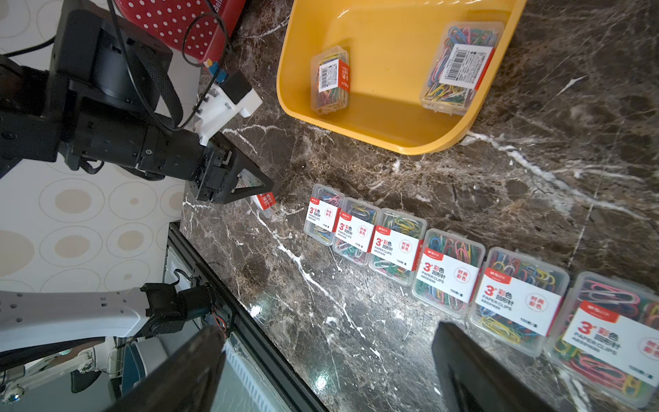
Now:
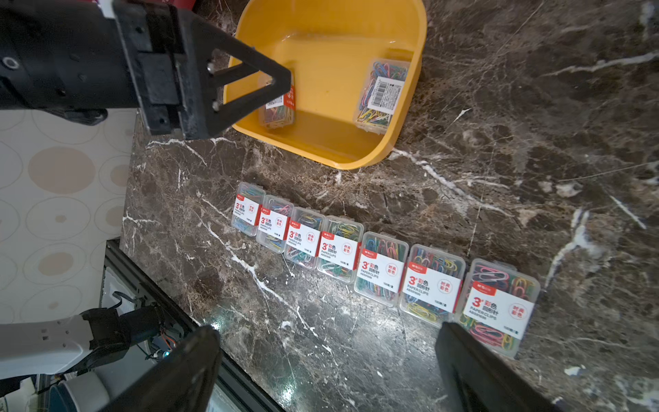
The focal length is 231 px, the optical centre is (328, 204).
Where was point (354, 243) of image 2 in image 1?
[415, 241]
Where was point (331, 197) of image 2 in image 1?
[386, 188]
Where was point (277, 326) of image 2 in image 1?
[322, 321]
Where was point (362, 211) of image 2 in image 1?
[424, 205]
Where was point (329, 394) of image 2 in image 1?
[376, 401]
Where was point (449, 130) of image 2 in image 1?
[549, 106]
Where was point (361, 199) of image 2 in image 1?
[423, 192]
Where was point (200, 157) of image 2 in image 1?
[251, 146]
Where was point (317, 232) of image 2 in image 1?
[371, 225]
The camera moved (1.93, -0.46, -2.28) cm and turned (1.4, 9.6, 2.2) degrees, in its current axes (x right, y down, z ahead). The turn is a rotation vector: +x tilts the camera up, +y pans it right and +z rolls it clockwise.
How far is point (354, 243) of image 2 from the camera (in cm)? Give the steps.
Match in image 1: (415, 241)
Lens distortion: small
Without the rotation = (415, 241) rotated by (-1.4, -9.6, -2.2) degrees = (375, 242)
Disparity in x = 375 - 354 = 21 px
Pixels from centre = 375 - 328 = 47 px
Depth = (focal length * move right - pixels from centre * move ahead) / disparity = (231 * 1.93 - 47 * (-2.28)) / 21 = (445.83 - (-107.16)) / 21 = 552.99 / 21 = 26.3 cm
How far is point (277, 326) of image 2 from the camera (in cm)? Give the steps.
Match in image 1: (322, 321)
Lens distortion: small, but non-square pixels can throw off triangulation
Estimated depth: about 35.9 cm
